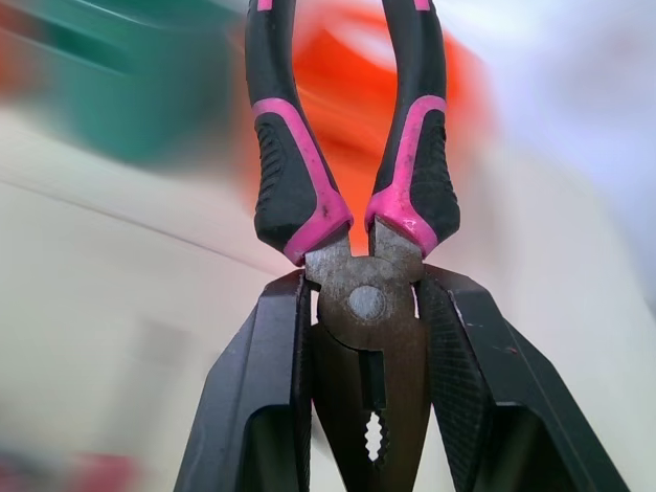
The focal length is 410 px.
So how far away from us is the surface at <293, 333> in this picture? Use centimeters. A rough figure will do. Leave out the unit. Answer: 7
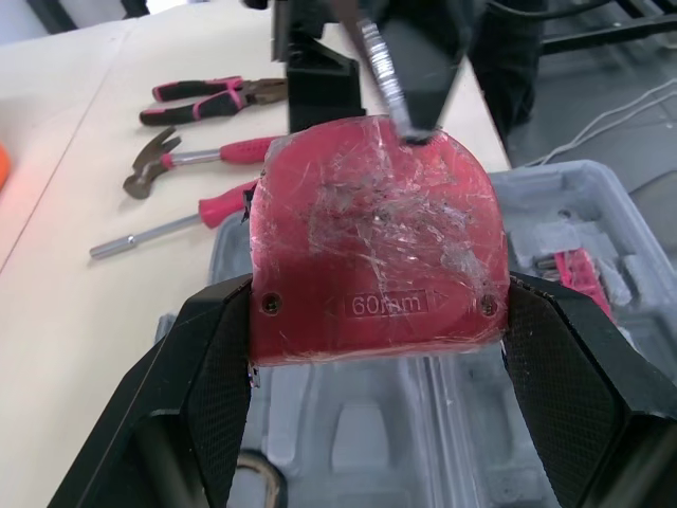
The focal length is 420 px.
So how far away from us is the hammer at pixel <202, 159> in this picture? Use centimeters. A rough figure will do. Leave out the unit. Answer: 34
